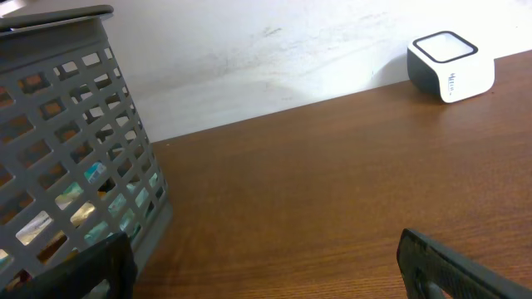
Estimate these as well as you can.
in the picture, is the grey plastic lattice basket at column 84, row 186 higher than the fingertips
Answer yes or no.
Yes.
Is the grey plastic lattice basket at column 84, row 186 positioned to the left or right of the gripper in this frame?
That's left.
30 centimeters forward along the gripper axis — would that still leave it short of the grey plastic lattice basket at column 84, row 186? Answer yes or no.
No.
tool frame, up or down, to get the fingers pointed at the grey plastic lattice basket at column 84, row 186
You'd move down.
